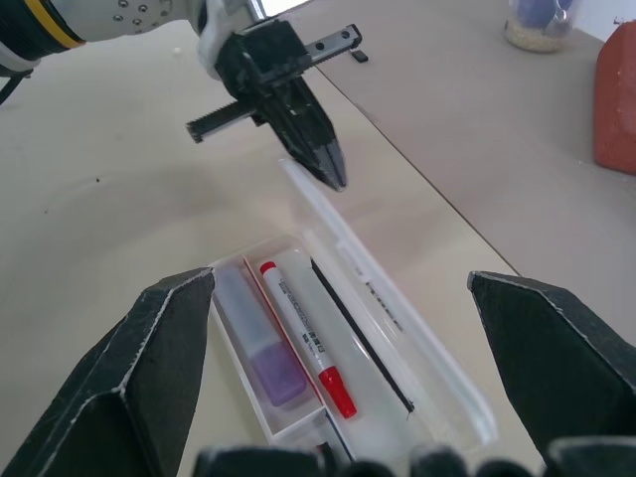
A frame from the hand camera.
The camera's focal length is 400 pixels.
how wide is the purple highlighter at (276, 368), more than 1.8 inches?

No

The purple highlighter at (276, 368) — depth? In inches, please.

10.0 inches

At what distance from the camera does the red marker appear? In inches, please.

11.4 inches

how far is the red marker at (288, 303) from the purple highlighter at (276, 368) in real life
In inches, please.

2.0 inches

